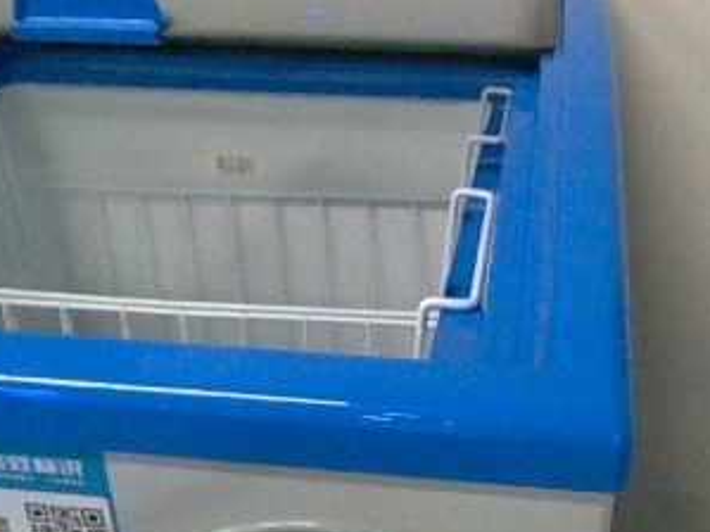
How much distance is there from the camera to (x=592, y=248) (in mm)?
328

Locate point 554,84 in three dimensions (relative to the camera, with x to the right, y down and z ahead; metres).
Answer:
(0.097, -0.087, 0.467)

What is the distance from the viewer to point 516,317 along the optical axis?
314mm

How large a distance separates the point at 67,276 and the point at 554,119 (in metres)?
0.609

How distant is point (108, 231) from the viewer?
921mm

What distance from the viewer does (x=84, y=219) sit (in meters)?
0.914

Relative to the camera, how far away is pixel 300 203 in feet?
2.815

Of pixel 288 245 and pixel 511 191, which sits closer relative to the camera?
pixel 511 191

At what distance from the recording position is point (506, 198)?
39.6cm

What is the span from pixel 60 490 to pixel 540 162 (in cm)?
23.0

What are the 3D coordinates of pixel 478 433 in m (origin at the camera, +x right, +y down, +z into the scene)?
(0.034, 0.046, 0.256)

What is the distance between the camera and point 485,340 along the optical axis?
314mm

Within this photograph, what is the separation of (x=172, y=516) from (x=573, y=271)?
0.502ft

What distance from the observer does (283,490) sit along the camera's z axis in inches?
11.09

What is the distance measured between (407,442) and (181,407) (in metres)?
0.067

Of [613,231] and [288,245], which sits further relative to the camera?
[288,245]

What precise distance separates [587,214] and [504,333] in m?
0.066

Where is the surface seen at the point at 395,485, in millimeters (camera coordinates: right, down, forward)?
(12, 64, 273)

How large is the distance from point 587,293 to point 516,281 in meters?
0.038

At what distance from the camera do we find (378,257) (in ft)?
2.819
